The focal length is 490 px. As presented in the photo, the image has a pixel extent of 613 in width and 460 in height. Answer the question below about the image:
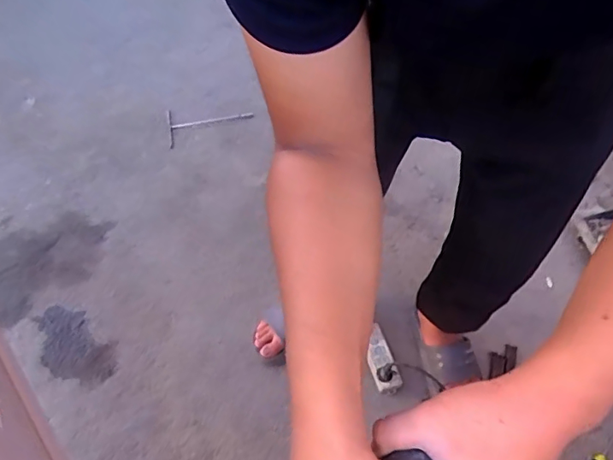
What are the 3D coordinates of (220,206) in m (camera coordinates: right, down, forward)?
(-0.245, -0.066, 1.378)

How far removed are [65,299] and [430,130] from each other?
0.993 m

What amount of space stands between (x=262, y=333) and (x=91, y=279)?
49.0 cm

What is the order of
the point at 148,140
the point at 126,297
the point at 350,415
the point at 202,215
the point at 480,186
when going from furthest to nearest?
the point at 148,140 > the point at 202,215 > the point at 126,297 > the point at 480,186 > the point at 350,415

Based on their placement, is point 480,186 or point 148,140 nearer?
point 480,186

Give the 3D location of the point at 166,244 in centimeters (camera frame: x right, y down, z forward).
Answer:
(-38.0, 4.1, 131.1)

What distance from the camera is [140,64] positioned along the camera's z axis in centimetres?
170.3

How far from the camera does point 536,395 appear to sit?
315mm

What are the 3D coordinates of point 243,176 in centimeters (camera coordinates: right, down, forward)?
(-18.6, -15.6, 142.9)

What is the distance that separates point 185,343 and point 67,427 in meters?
0.307

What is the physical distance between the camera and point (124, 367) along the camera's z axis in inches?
44.19

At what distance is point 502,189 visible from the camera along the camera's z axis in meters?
0.734

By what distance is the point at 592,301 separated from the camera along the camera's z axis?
0.344 metres

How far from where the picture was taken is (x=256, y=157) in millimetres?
1470

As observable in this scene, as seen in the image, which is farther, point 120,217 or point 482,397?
point 120,217

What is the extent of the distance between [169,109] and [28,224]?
55.7cm

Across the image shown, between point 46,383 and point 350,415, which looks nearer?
point 350,415

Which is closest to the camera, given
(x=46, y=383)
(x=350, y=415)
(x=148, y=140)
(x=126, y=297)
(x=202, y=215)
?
(x=350, y=415)

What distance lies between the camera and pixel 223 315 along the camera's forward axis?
120.2 cm

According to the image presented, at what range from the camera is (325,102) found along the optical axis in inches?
14.35

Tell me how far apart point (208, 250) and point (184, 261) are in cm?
7.0

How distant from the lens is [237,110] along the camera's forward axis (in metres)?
1.573

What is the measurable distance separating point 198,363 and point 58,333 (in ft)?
1.181
